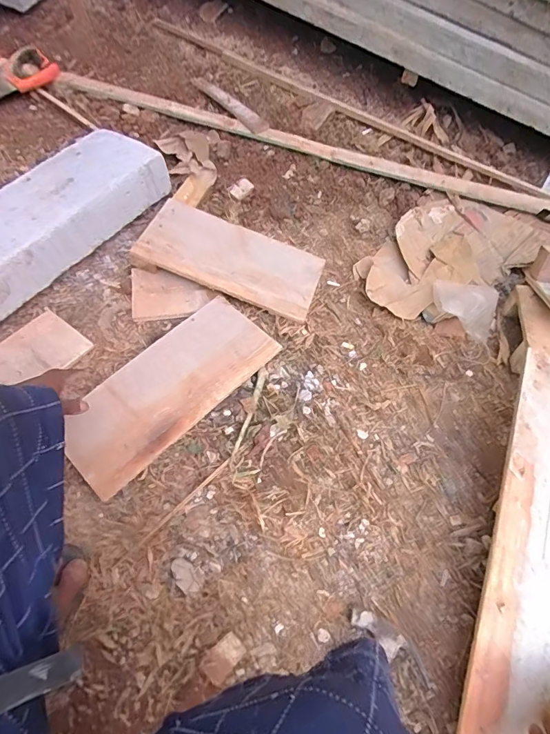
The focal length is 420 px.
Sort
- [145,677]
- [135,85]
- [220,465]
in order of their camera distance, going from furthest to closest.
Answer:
[135,85], [220,465], [145,677]

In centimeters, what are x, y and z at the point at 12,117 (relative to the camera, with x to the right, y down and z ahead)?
(-78.8, -74.7, 127.4)

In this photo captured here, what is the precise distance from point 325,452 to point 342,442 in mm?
36

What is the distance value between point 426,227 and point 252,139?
0.533 meters

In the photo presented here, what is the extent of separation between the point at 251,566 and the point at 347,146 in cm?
111.8

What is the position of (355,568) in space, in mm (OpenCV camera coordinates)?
(123, 309, 652)

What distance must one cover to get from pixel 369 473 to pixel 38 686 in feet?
1.732

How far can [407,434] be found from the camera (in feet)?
2.508

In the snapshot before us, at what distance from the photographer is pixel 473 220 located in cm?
108.2

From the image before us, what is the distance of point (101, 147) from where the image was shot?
3.270ft

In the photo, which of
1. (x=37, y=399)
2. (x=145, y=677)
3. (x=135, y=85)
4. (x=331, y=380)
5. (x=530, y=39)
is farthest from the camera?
(x=135, y=85)

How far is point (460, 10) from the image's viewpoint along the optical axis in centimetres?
105.3

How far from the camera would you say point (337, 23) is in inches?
45.10

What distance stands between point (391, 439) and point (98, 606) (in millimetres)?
529

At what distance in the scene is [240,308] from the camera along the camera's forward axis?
880mm

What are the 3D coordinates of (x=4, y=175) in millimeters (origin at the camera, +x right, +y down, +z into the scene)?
(-702, -496, 1102)

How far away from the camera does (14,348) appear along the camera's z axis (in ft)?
2.743

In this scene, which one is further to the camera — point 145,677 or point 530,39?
point 530,39

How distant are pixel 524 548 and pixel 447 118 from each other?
1.183m

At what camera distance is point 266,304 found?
89.3cm

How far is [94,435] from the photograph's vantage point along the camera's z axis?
0.718 m

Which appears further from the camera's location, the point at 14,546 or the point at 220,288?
the point at 220,288
